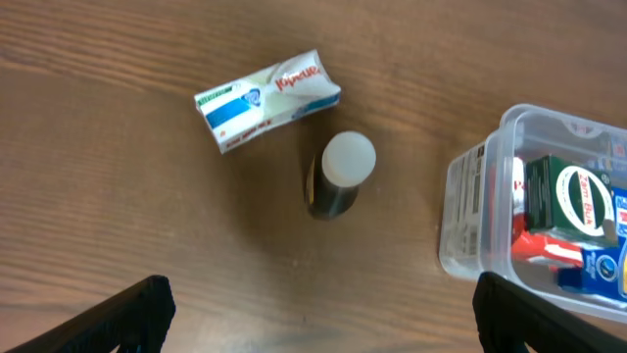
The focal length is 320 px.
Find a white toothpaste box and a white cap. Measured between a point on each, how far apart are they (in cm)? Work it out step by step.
White toothpaste box: at (266, 99), depth ≈ 26.9 cm
White cap: at (349, 155), depth ≈ 18.2 cm
Gap across the image ≈ 8.0 cm
Depth gap = 26.9 - 18.2 = 8.7 cm
Total distance = sqrt(gap across the image^2 + depth gap^2) = sqrt(8.0^2 + 8.7^2) = 11.8 cm
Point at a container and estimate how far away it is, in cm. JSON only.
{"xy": [539, 131], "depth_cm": 23.8}
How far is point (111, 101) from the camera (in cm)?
28.6
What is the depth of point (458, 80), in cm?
34.1
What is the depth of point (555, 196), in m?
0.24
